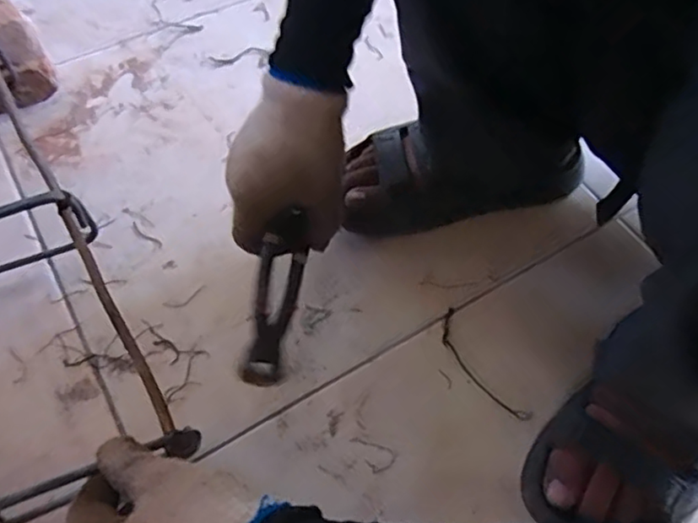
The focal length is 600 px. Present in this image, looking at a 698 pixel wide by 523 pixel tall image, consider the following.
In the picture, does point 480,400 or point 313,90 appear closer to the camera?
point 313,90

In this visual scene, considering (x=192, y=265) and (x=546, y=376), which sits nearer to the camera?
(x=546, y=376)

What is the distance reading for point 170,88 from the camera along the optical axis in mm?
709

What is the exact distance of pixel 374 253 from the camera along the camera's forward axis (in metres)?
0.587

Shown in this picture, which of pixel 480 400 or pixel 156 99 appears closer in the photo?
pixel 480 400

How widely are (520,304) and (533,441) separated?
0.125m

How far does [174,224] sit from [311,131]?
0.719 feet

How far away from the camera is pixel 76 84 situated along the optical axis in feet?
2.323

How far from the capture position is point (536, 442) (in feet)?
1.583

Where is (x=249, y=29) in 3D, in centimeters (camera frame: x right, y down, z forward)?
(-12.6, -29.5, 76.8)

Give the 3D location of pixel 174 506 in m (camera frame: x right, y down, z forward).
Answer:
(-0.091, 0.128, 0.317)

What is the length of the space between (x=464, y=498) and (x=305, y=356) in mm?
174

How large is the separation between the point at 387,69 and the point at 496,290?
33.5 centimetres

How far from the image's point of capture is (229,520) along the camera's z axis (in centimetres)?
30.7

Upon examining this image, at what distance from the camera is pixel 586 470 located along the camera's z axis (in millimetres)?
451

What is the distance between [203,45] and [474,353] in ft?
1.664

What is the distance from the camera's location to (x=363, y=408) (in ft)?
1.660

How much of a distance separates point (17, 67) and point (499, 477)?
621mm

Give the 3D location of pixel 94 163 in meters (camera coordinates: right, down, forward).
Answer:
(-0.272, -0.105, 0.649)

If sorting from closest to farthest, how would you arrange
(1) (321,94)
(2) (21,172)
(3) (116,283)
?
(1) (321,94) < (3) (116,283) < (2) (21,172)

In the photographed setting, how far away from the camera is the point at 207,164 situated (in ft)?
2.145

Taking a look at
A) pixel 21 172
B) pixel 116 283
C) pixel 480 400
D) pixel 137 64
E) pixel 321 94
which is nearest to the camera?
pixel 321 94

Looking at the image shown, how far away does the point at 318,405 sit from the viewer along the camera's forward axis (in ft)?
1.662
